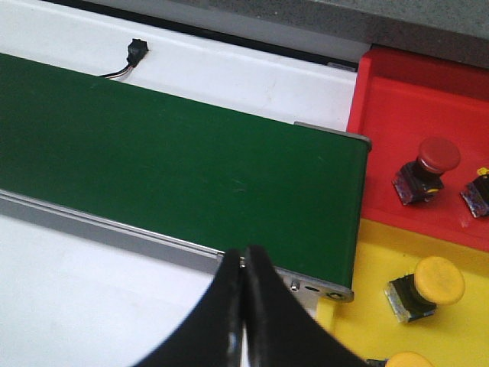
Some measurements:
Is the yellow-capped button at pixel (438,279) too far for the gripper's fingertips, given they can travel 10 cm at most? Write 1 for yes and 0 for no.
1
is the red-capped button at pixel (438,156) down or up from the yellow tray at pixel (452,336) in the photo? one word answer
up
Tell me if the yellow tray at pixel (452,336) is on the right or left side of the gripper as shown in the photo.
right
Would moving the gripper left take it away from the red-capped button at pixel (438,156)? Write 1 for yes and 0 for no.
1
